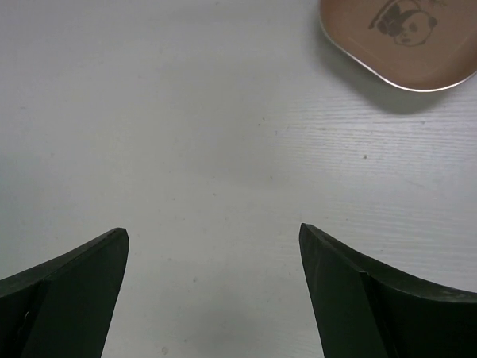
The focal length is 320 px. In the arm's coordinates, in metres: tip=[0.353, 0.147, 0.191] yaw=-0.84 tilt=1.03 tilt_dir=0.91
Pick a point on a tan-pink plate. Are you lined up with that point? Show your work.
Tan-pink plate: at (417, 44)
Going straight down, the gripper lands at: (268, 232)
Offset right in the image ≈ 0.137 m
Offset up in the image ≈ 0.160 m
Image right, in the arm's axes = (cos(yaw), sin(yaw)) = (cos(-0.84), sin(-0.84)) = (0.667, -0.745)
Image up, in the arm's axes = (-sin(yaw), cos(yaw)) = (0.745, 0.667)
Move = offset right × image right + offset up × image up = 0.137 × (0.667, -0.745) + 0.160 × (0.745, 0.667) = (0.211, 0.005) m
Target = tip + move = (0.353, 0.147) + (0.211, 0.005) = (0.564, 0.152) m
Distance to move = √(0.211² + 0.005²) = 0.211 m
Lined up (within 0.02 m)? 0.211 ≥ 0.02, so no
